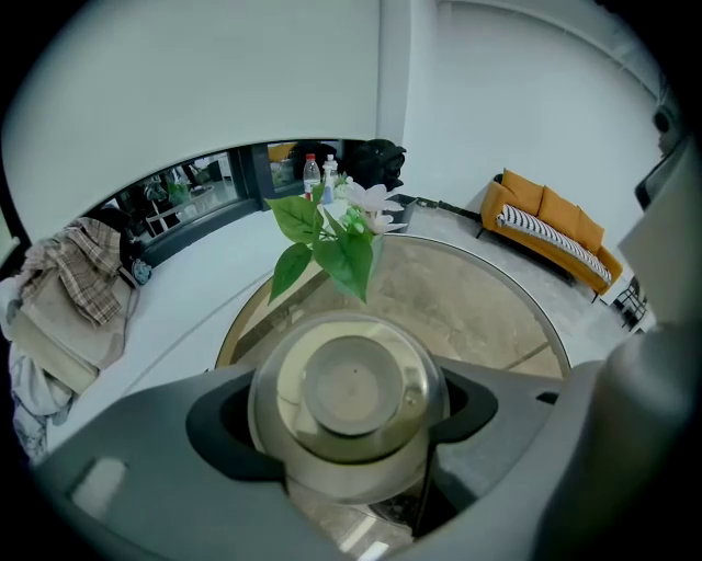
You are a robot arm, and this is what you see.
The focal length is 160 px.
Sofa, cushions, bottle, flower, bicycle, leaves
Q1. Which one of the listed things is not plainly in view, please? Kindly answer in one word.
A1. Bicycle

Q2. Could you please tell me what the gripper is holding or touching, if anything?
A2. A round, shiny metallic object

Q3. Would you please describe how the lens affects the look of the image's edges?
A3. Curved fisheye distortion with dark corners

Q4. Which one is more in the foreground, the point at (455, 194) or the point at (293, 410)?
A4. The point at (293, 410)

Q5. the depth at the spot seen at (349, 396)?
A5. 65 mm

